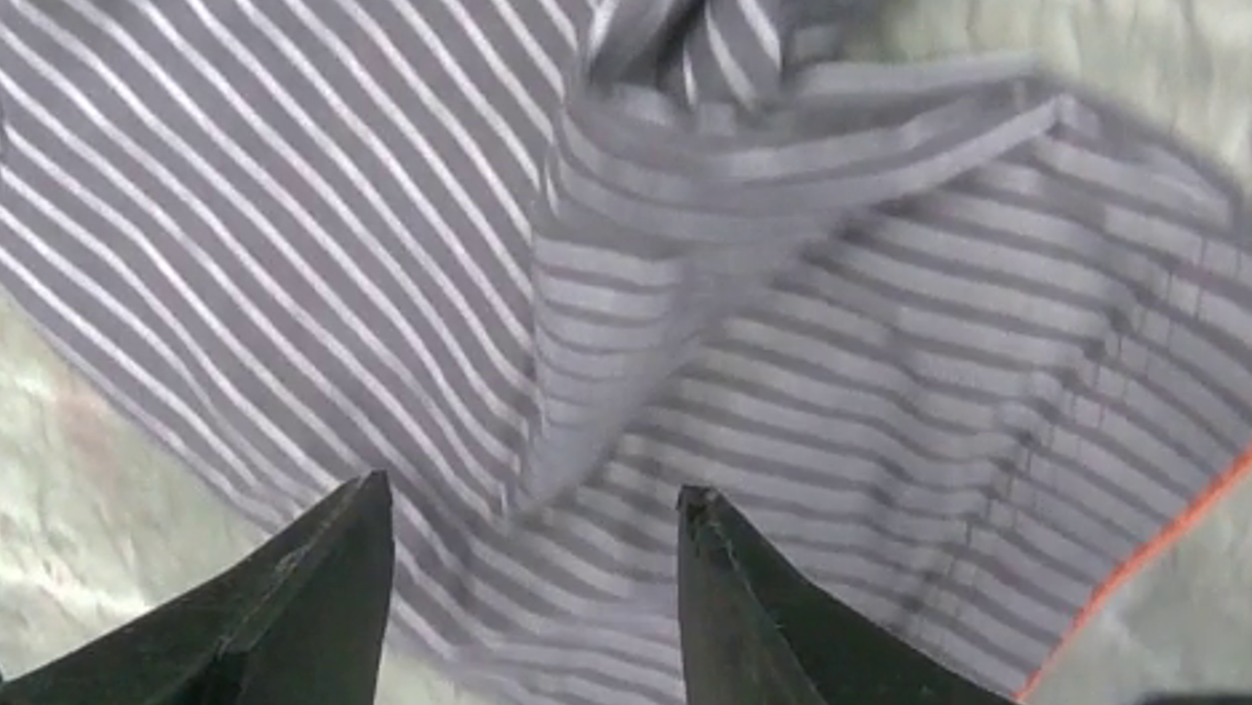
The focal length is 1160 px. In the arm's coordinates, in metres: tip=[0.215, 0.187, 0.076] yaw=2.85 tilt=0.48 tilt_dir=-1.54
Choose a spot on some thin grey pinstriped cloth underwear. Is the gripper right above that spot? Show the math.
Thin grey pinstriped cloth underwear: pixel (335, 49)
Where the gripper would land: (583, 365)
Error right in the image ≈ -0.047 m
Error up in the image ≈ 0.045 m
Image right, in the arm's axes = (cos(yaw), sin(yaw)) = (cos(2.85), sin(2.85)) = (-0.958, 0.287)
Image up, in the arm's axes = (-sin(yaw), cos(yaw)) = (-0.287, -0.958)
Move = error right × image right + error up × image up = -0.047 × (-0.958, 0.287) + 0.045 × (-0.287, -0.958) = (0.032, -0.057) m
Goal = tip + move = (0.215, 0.187) + (0.032, -0.057) = (0.247, 0.130) m
Length of the move = √(0.032² + (-0.057)²) = 0.065 m
Lined up (within 0.02 m)? 0.065 ≥ 0.02, so no
